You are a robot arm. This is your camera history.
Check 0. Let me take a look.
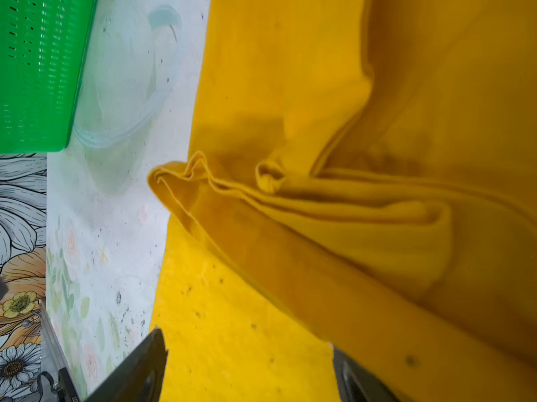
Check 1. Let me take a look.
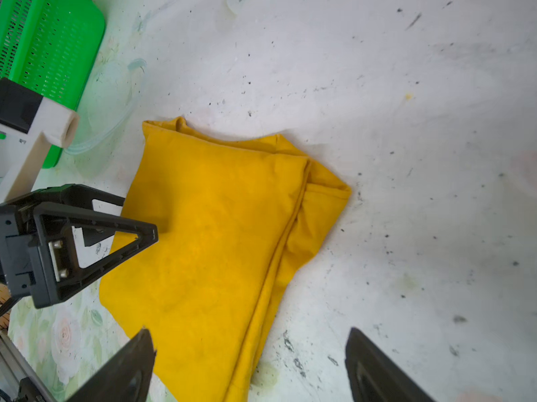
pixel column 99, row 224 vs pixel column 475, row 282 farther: pixel column 99, row 224
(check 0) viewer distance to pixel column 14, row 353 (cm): 48.1
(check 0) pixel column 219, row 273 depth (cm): 12.5
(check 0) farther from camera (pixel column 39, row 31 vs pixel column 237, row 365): pixel column 39, row 31
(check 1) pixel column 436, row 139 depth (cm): 15.3
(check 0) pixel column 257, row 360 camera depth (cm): 11.2
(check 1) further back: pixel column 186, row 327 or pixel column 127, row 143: pixel column 127, row 143
